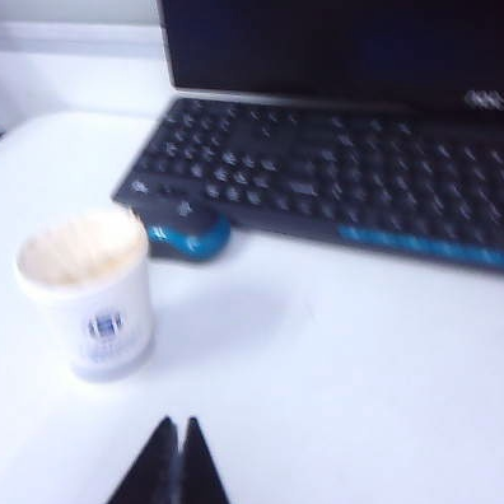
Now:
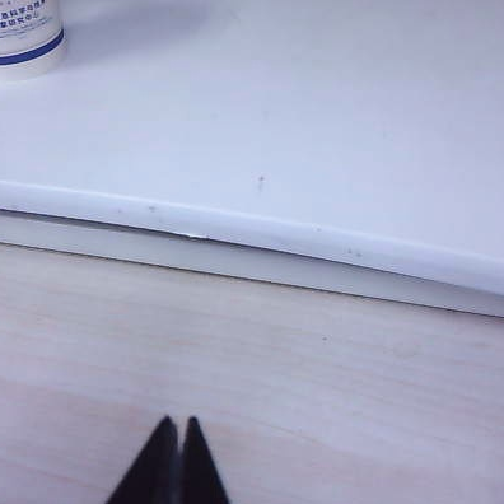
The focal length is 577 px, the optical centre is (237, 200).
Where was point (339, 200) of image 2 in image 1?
out of view
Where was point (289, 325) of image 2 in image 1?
out of view
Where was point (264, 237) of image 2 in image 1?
out of view
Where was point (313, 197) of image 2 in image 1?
out of view
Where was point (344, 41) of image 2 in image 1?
[417, 368]
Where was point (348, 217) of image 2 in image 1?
out of view
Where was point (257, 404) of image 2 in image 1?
out of view
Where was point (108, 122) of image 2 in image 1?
hidden
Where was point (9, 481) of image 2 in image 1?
out of view
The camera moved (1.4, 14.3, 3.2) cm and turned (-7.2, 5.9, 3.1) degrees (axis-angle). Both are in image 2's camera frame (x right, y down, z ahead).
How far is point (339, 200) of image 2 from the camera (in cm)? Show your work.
Match in image 1: out of view, so can't triangulate
Estimated depth: about 24.5 cm
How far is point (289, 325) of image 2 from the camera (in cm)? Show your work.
Match in image 1: out of view, so can't triangulate
Estimated depth: about 27.4 cm
